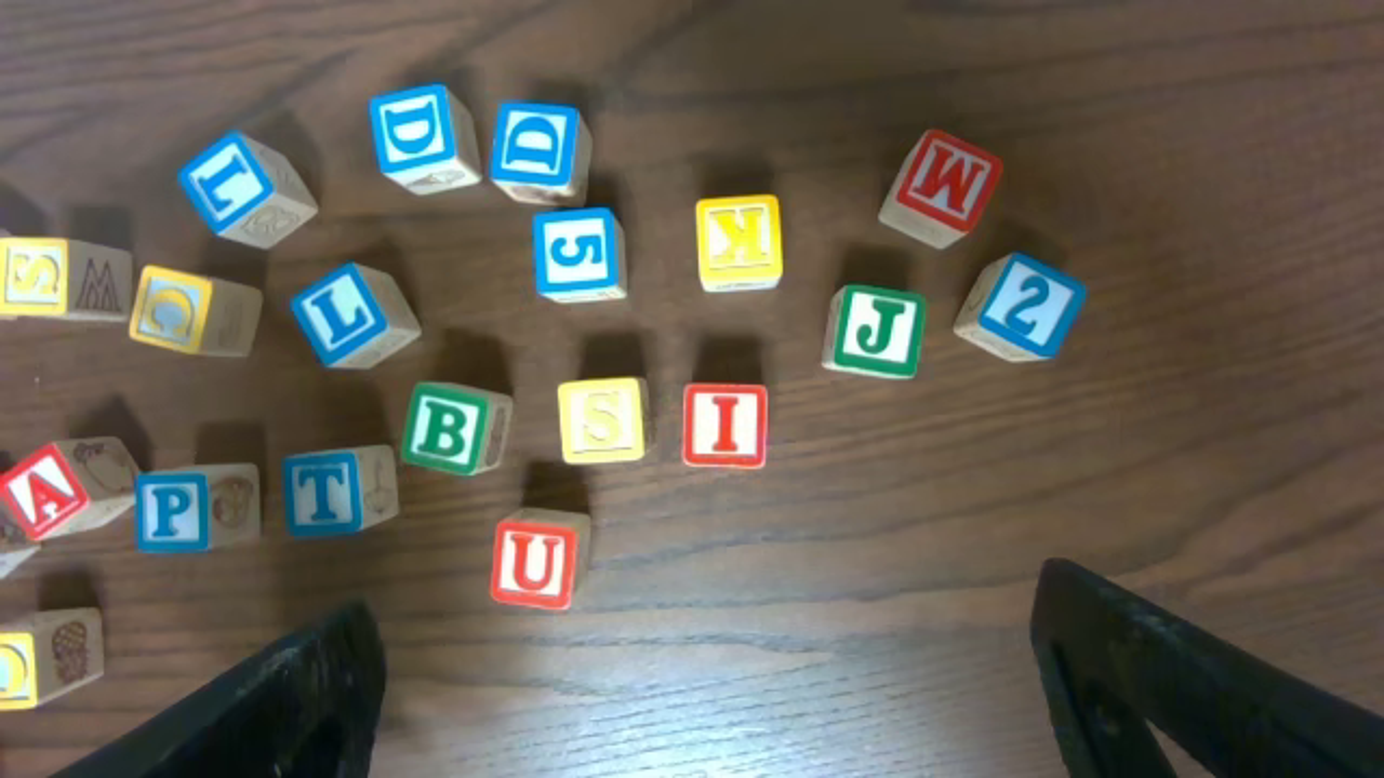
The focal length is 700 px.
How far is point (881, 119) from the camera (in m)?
0.282
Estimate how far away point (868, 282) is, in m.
0.282
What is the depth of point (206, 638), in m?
0.299
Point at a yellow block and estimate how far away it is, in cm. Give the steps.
Position in the image: (597, 403)
Opposite edges: (562, 423), (644, 419)
Span in pixels = √((644 - 562)² + (423 - 419)²) = 82 px
Actual span ≈ 3.0 cm
Depth = focal length · actual span / span in pixels = 700 · 3.0 / 82 = 25.6 cm
